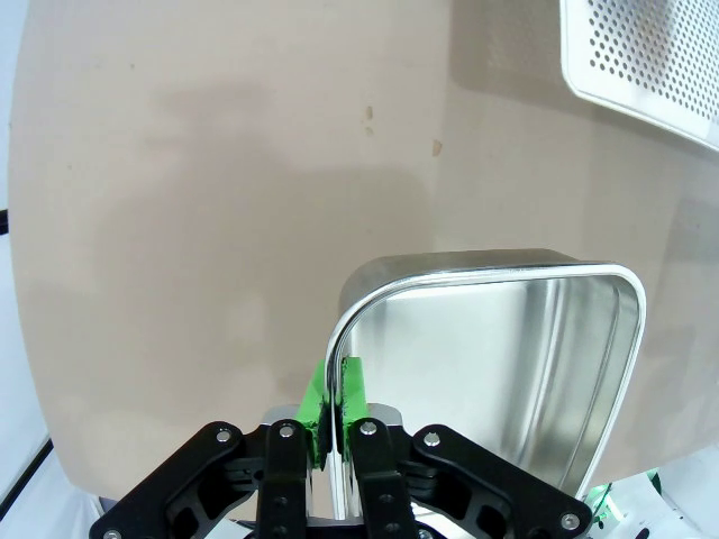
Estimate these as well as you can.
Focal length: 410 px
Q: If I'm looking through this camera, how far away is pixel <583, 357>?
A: 18.4 centimeters.
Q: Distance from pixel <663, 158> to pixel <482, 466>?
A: 41.0 centimeters.
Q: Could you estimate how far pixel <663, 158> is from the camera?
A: 33.0 centimeters.
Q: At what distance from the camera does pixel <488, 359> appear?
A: 20.5 centimeters.
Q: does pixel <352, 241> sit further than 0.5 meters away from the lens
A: Nope.
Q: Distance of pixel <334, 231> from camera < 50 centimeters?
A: Yep.
